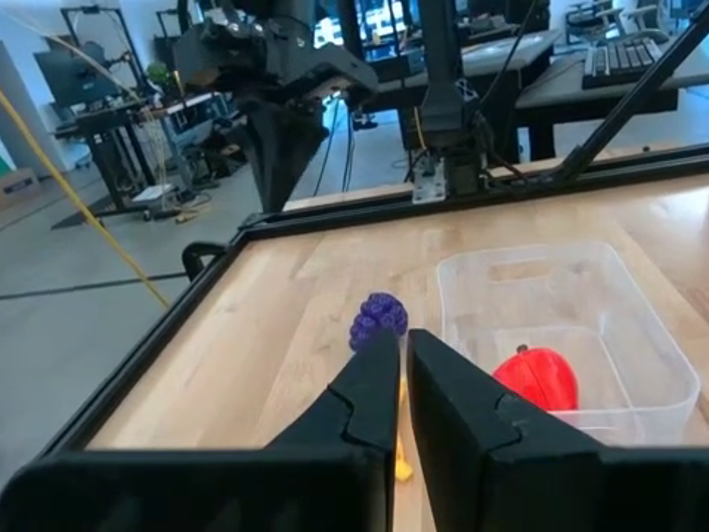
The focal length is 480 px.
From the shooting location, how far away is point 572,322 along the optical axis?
1.398 ft

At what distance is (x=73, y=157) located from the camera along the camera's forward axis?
219.58 inches

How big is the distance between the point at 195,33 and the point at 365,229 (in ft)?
1.422

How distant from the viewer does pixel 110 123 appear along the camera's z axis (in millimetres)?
4122

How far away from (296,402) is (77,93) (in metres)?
4.461

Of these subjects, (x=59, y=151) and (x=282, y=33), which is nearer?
(x=282, y=33)

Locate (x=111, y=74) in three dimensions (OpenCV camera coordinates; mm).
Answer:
(-1994, -1570, 3939)

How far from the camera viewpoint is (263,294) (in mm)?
611

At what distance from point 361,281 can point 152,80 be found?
4.556 meters

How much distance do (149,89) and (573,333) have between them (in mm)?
4943

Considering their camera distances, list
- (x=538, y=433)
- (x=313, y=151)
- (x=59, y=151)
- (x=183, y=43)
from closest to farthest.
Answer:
(x=538, y=433) → (x=183, y=43) → (x=313, y=151) → (x=59, y=151)

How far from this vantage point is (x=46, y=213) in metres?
5.348

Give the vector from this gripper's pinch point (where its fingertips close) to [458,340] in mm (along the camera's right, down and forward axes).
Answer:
(85, 49, 331)

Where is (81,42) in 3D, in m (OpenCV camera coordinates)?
(-2.402, -1.973, 4.229)

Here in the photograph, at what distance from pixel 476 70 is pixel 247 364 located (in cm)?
84.3

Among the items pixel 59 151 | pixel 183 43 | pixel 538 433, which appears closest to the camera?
pixel 538 433

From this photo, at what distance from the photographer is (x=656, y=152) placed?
2.337ft

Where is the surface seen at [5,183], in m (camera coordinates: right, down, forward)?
(-4.165, -0.977, 5.716)

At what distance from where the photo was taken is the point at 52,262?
3829 mm

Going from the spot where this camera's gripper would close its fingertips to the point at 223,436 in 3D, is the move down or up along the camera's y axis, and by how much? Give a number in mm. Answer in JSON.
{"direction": "down", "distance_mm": 121}

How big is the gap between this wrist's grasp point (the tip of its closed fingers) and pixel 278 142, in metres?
0.285

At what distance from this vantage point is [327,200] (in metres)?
0.880

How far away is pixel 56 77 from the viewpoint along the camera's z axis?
3870 mm

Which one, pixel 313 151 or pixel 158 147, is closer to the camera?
pixel 313 151

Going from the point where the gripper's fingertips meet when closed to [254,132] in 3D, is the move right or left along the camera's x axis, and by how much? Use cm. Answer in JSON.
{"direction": "left", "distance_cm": 8.8}

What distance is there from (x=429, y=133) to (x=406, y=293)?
10.83 inches
